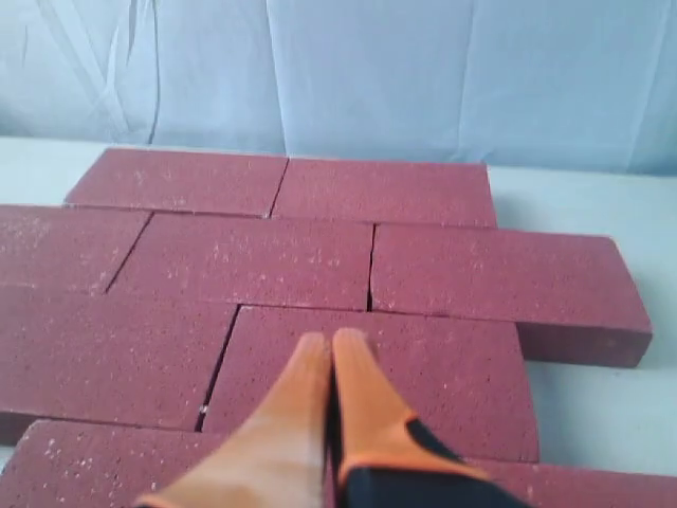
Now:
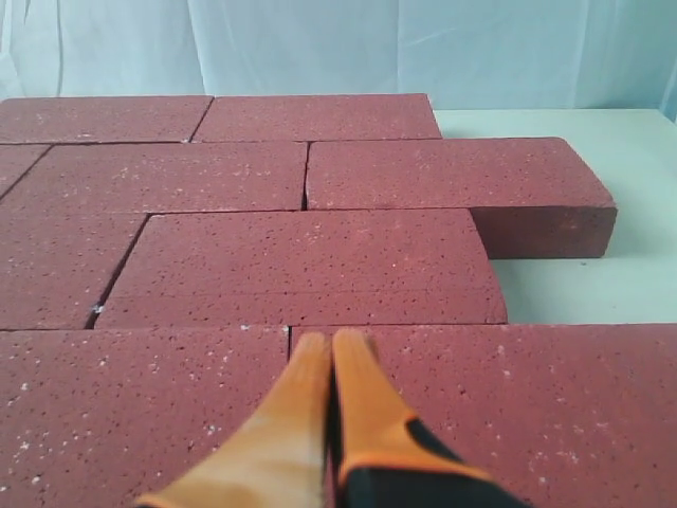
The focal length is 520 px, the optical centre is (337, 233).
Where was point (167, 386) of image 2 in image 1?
hidden
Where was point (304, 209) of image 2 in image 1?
[369, 309]
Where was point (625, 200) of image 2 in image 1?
[667, 298]
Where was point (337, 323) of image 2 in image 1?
hidden
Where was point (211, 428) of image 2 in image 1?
out of view
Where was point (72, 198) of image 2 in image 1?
[174, 280]
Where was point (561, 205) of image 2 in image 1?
[601, 327]
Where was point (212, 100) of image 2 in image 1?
[287, 162]
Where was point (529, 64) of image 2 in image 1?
[592, 129]
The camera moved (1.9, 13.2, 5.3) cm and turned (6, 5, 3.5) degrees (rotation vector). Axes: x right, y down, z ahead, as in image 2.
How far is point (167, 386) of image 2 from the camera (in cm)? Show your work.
In image 1: hidden, so can't triangulate
Depth ≈ 26.2 cm
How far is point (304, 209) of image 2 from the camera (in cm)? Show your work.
In image 1: (369, 309)
Lens distortion: small
With the camera's turn undone = (369, 309) rotated by (-6, -5, -3.5) degrees = (330, 365)
Parallax in y = 365 − 209 = 156 px
Pixels from centre = 365 − 233 = 132 px
Depth = (focal length × move down − pixels from centre × move ahead) / parallax = (520 × 13.2 − 132 × 5.3) / 156 = (6864 − 699.6) / 156 = 6164.4 / 156 = 39.5 cm
